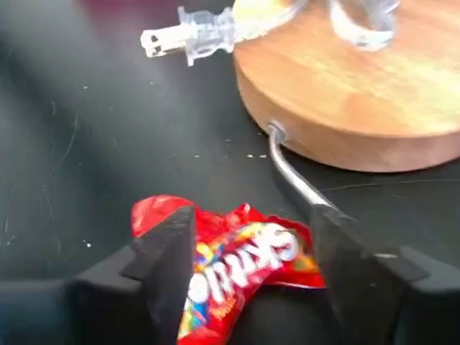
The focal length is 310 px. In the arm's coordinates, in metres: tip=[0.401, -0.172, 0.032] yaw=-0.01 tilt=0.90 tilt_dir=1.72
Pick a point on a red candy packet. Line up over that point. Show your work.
Red candy packet: pixel (253, 248)
Where the gripper would land: (256, 233)
Gap right in the image ≈ -0.001 m
Gap up in the image ≈ -0.006 m
Image right, in the arm's axes = (cos(yaw), sin(yaw)) = (cos(-0.01), sin(-0.01)) = (1.000, -0.010)
Image up, in the arm's axes = (-sin(yaw), cos(yaw)) = (0.010, 1.000)
Move = gap right × image right + gap up × image up = -0.001 × (1.000, -0.010) + (-0.006) × (0.010, 1.000) = (-0.001, -0.006) m
Goal = tip + move = (0.401, -0.172) + (-0.001, -0.006) = (0.400, -0.178) m
Distance to move = √((-0.001)² + (-0.006)²) = 0.006 m
Lined up before moving (within 0.02 m)? 0.006 < 0.02, so yes
